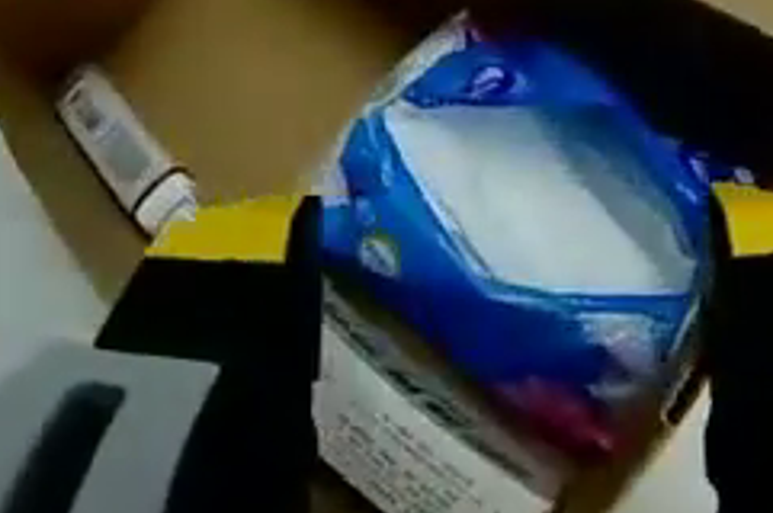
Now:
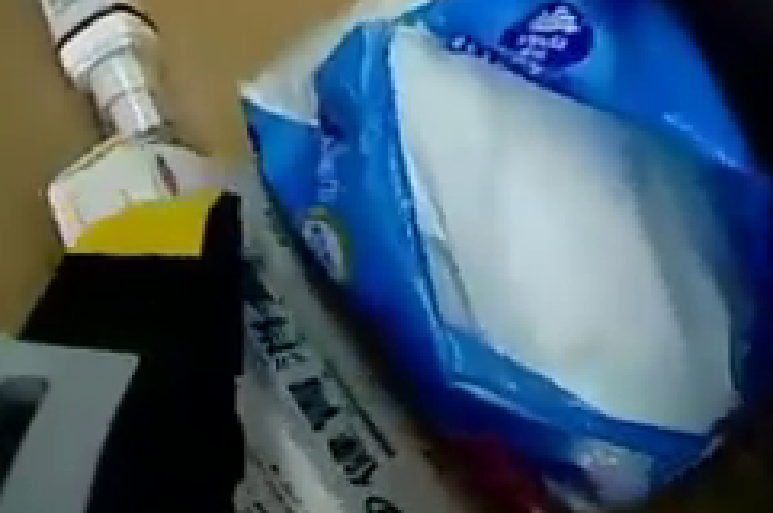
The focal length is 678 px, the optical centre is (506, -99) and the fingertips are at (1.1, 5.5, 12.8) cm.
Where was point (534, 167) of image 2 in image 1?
[500, 165]
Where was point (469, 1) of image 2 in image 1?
[429, 81]
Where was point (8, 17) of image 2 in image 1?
[89, 198]
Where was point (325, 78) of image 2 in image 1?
[346, 157]
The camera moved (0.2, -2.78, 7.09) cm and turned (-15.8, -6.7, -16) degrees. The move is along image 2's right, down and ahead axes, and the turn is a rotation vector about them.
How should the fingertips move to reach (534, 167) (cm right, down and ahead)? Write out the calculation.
Match in image 1: (500, 165)
Lens distortion: small
Corrected for the turn = (500, 165) rotated by (15.8, 6.7, 16) degrees = (534, -32)
Parallax in y = -32 - 167 = -199 px
Pixels from centre = -32 - (-99) = 67 px
Depth = (focal length * move down - pixels from centre * move ahead) / parallax = (678 * (-2.78) - 67 * 7.09) / (-199) = (-1884.84 - 475.03) / (-199) = -2359.87 / (-199) = 11.9 cm
Right of the camera ≈ 0.5 cm
Down from the camera ≈ 4.9 cm
From the fingertips = (right, down, depth) - fingertips = (0.5, 4.9, 11.9) - (1.1, 5.5, 12.8) = (-0.6, -0.6, -0.9) cm
Between the fingers? yes
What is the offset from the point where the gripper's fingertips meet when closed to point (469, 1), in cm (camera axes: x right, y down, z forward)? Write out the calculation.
Match in image 1: (429, 81)
Lens distortion: small
Corrected for the turn = (429, 81) rotated by (15.8, 6.7, 16) degrees = (490, -125)
Parallax in y = -125 - 1 = -126 px
Pixels from centre = -125 - (-99) = -26 px
Depth = (focal length * move down - pixels from centre * move ahead) / parallax = (678 * (-2.78) - (-26) * 7.09) / (-126) = (-1884.84 - (-184.34)) / (-126) = -1700.5 / (-126) = 13.5 cm
Right of the camera = (x - centre x) * depth / focal length = (469 - 506) * 13.5 / 678 = -0.7 cm
Down from the camera = (y - centre y) * depth / focal length = (1 - (-99)) * 13.5 / 678 = 2.0 cm
From the fingertips = (right, down, depth) - fingertips = (-0.7, 2.0, 13.5) - (1.1, 5.5, 12.8) = (-1.8, -3.5, 0.7) cm
Between the fingers? no
